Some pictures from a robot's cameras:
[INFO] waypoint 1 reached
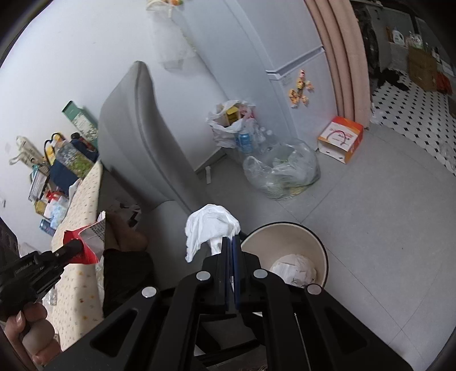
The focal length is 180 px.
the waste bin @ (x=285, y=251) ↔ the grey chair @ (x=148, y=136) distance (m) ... 0.53
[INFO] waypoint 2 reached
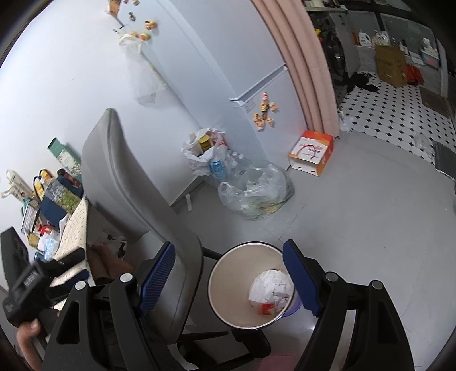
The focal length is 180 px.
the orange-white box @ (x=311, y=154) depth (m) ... 0.91
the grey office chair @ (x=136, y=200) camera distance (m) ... 0.34
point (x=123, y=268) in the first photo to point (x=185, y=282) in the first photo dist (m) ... 0.50
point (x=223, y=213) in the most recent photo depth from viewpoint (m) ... 1.13
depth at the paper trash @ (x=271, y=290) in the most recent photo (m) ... 0.55
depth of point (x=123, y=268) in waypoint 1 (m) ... 0.43
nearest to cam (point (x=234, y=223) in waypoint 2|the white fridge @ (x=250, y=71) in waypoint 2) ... white fridge @ (x=250, y=71) in waypoint 2
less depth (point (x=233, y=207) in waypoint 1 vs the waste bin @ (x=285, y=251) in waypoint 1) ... waste bin @ (x=285, y=251) in waypoint 1
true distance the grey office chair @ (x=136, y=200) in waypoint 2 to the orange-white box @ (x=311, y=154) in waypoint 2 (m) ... 0.92
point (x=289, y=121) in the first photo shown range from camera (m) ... 0.75
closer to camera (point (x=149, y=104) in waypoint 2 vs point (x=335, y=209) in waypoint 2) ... point (x=335, y=209) in waypoint 2
